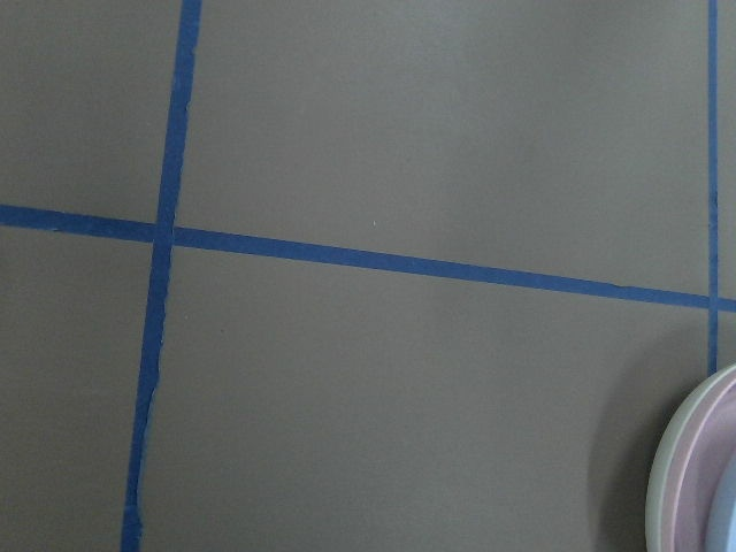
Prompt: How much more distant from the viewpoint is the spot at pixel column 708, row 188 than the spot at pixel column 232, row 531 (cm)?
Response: 14 centimeters

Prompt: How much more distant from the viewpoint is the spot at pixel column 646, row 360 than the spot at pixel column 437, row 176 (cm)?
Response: 5 centimeters

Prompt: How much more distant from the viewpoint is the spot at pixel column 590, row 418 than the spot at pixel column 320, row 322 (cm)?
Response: 6 centimeters

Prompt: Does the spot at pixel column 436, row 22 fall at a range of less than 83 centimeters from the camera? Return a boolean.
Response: True

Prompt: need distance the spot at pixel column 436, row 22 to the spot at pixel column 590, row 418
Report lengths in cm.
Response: 28 centimeters

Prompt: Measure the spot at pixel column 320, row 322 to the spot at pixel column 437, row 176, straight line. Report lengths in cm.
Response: 12 centimeters

